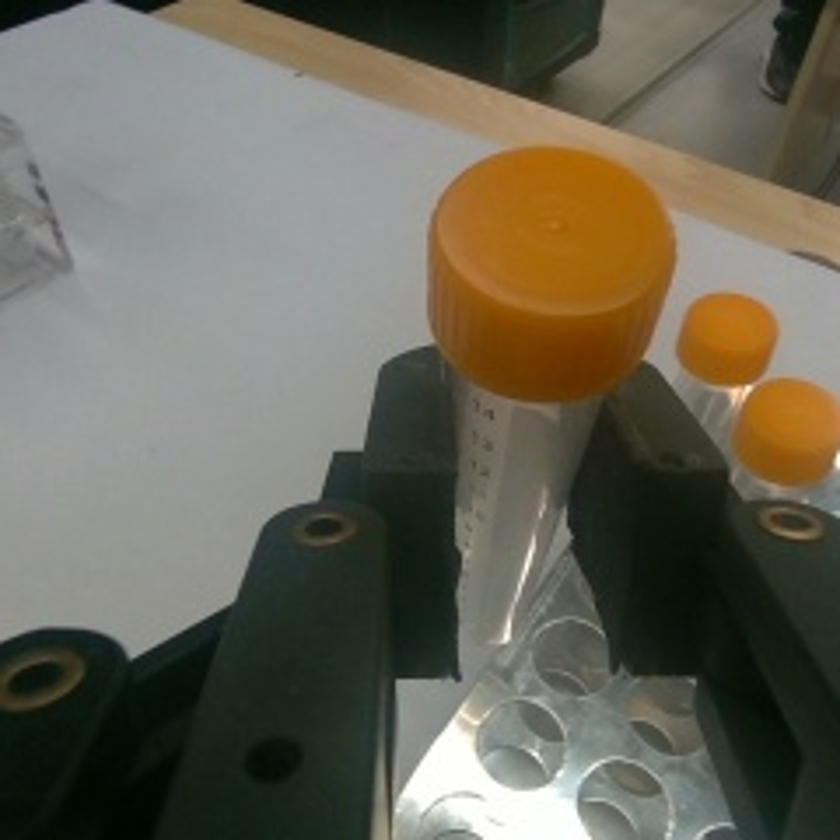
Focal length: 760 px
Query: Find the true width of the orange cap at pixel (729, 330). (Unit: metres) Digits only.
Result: 0.020
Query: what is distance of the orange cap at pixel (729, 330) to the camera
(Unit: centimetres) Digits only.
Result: 16.6
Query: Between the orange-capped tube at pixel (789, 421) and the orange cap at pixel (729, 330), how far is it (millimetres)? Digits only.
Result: 27
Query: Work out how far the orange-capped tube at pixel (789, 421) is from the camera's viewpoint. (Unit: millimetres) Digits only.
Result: 148
